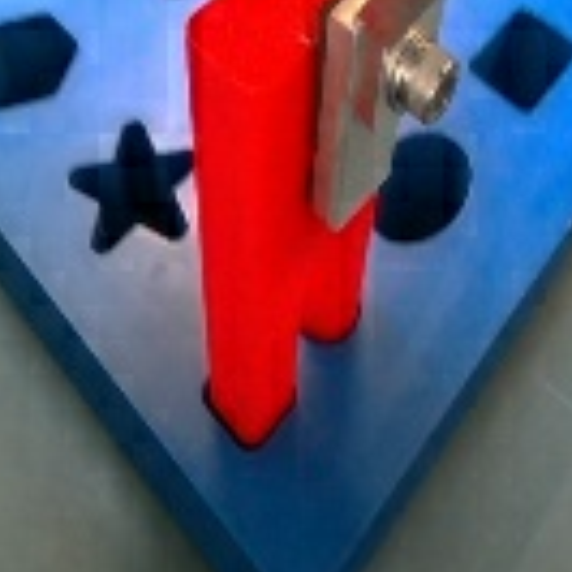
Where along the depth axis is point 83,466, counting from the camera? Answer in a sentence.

Along the camera's viewing axis, point 83,466 is 0.237 m out.

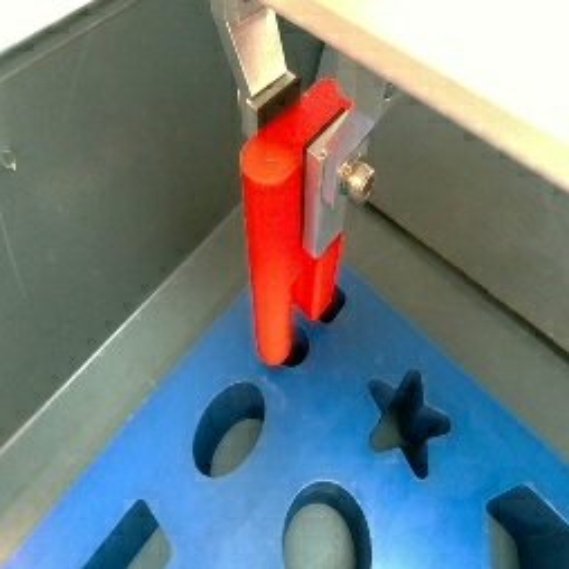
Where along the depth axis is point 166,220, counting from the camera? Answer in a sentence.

Along the camera's viewing axis, point 166,220 is 0.277 m out.

